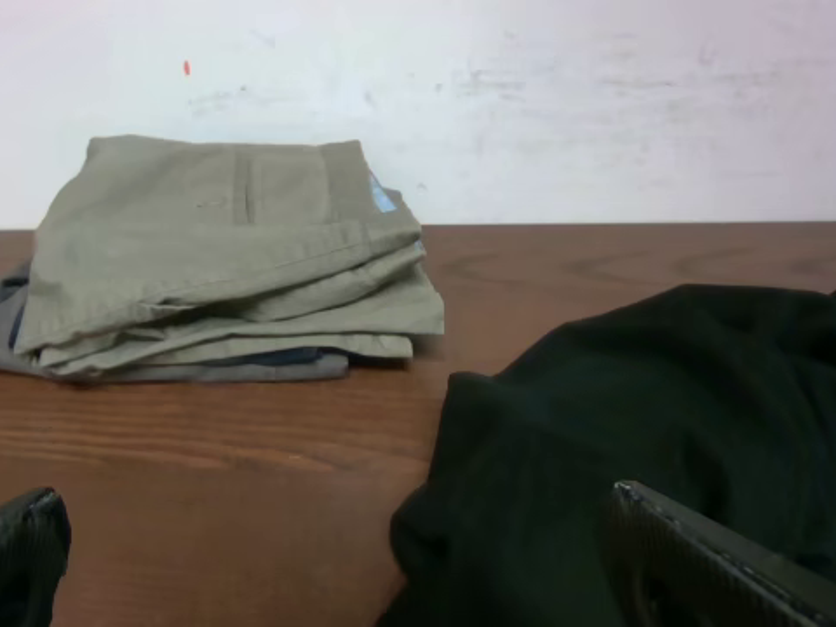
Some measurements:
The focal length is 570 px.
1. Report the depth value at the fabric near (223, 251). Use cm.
The camera is 37.4 cm from the fabric near (223, 251).
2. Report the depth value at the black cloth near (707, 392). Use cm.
The camera is 26.0 cm from the black cloth near (707, 392).
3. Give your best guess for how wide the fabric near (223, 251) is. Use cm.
Just about 25.7 cm.
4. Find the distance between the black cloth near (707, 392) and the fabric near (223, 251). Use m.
About 0.283 m.
